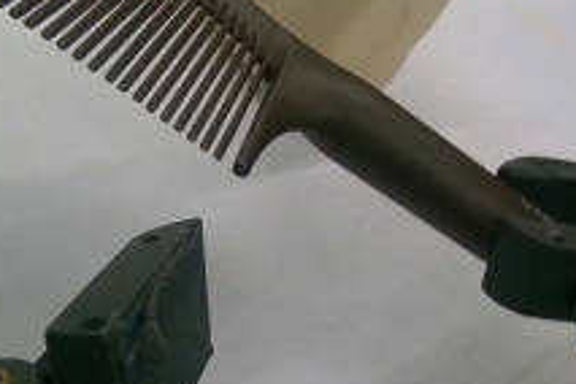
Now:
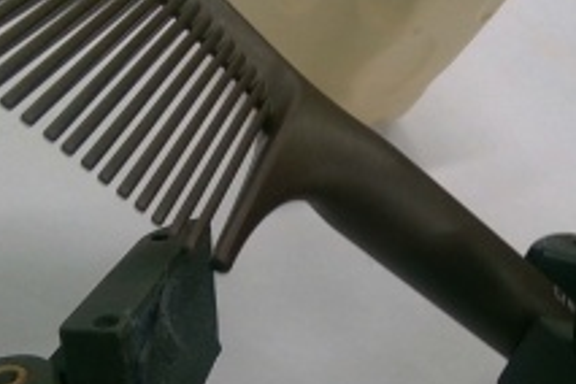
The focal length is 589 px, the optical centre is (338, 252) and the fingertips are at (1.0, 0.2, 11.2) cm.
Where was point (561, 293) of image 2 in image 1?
[528, 202]
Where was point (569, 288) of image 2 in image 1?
[536, 198]
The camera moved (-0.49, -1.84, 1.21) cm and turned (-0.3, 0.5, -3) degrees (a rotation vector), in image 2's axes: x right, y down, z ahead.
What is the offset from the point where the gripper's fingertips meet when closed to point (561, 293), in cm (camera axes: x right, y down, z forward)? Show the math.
Same point in image 1: (528, 202)
Lens distortion: small
Corrected for the turn = (528, 202) rotated by (0.3, -0.5, 3) degrees = (525, 209)
Disparity in y = 209 − 293 = -84 px
Pixels from centre = 209 − 252 = -43 px
Depth = (focal length × move down − pixels from centre × move ahead) ÷ disparity = (589 × (-1.84) − (-43) × 1.21) ÷ (-84) = (-1083.76 − (-52.03)) ÷ (-84) = -1031.73 ÷ (-84) = 12.3 cm
Right of the camera = (x − centre x) × depth ÷ focal length = (561 − 338) × 12.3 ÷ 589 = 4.7 cm
Down from the camera = (y − centre y) × depth ÷ focal length = (293 − 252) × 12.3 ÷ 589 = 0.9 cm
From the fingertips = (right, down, depth) − fingertips = (4.7, 0.9, 12.3) − (1.0, 0.2, 11.2) = (3.7, 0.7, 1.1) cm
Is that point where the fingertips would close? maybe
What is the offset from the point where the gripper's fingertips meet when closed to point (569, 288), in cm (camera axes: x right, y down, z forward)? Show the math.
Same point in image 1: (536, 198)
Lens distortion: small
Corrected for the turn = (536, 198) rotated by (0.3, -0.5, 3) degrees = (533, 205)
Disparity in y = 205 − 288 = -83 px
Pixels from centre = 205 − 252 = -47 px
Depth = (focal length × move down − pixels from centre × move ahead) ÷ disparity = (589 × (-1.84) − (-47) × 1.21) ÷ (-83) = (-1083.76 − (-56.87)) ÷ (-83) = -1026.89 ÷ (-83) = 12.4 cm
Right of the camera = (x − centre x) × depth ÷ focal length = (569 − 338) × 12.4 ÷ 589 = 4.9 cm
Down from the camera = (y − centre y) × depth ÷ focal length = (288 − 252) × 12.4 ÷ 589 = 0.8 cm
From the fingertips = (right, down, depth) − fingertips = (4.9, 0.8, 12.4) − (1.0, 0.2, 11.2) = (3.9, 0.6, 1.2) cm
Is that point where the fingertips would close? maybe
